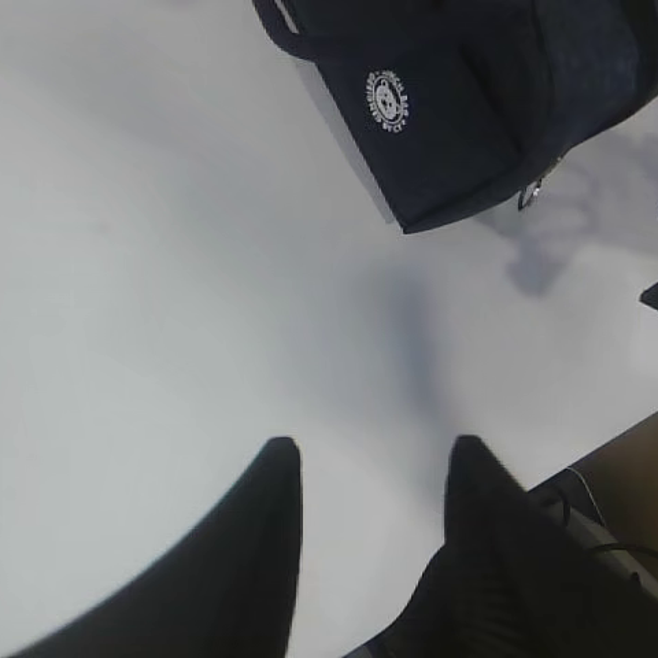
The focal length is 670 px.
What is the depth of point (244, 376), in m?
0.43
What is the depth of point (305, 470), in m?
0.43
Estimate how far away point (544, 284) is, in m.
0.47
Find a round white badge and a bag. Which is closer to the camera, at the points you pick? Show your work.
Round white badge: pixel (385, 92), depth ≈ 35.6 cm
Bag: pixel (465, 96), depth ≈ 31.3 cm
Comparison: 31.3 < 35.6
Closer to the camera: bag
